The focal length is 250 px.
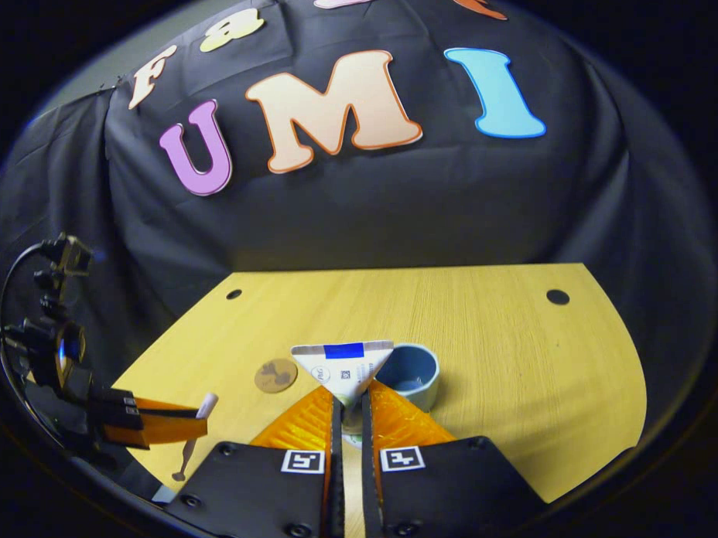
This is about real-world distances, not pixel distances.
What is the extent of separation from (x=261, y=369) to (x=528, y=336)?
489mm

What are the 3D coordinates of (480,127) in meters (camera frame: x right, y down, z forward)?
(0.267, -0.351, 0.410)

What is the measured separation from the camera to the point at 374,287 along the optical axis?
0.594m

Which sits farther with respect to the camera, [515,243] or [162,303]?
[162,303]

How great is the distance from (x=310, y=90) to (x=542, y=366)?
2.522ft

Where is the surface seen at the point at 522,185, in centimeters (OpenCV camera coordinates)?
(37.8, -22.0, 44.9)

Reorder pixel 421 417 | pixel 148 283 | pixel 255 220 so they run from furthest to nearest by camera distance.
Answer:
pixel 148 283, pixel 255 220, pixel 421 417

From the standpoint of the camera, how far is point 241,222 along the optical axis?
0.665 m

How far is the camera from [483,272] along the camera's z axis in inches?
21.84

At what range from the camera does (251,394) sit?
35.0 cm

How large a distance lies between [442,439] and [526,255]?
62.6 centimetres

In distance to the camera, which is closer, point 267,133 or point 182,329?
point 267,133

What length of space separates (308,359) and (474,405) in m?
0.284

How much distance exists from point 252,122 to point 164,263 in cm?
69.6

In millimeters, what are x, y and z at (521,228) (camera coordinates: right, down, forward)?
(397, -116, 506)

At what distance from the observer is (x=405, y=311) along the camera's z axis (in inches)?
19.28

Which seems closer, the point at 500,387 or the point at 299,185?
the point at 500,387

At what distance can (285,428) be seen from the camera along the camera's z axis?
0.081 m

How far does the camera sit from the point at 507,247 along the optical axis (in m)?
0.544

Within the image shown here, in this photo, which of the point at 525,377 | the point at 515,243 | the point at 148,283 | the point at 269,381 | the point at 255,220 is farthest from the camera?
the point at 148,283

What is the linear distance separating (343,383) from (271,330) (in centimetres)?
45.4

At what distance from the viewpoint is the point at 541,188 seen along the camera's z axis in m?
0.435

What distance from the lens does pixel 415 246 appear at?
61.1 centimetres
